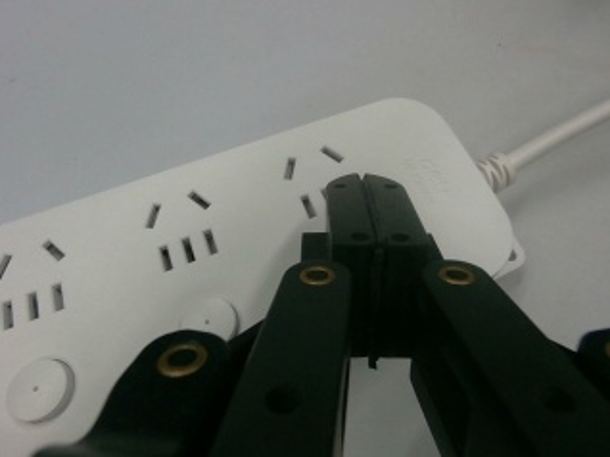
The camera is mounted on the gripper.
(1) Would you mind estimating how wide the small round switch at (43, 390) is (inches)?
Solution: 0.6
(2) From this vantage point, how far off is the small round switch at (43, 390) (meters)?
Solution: 0.098
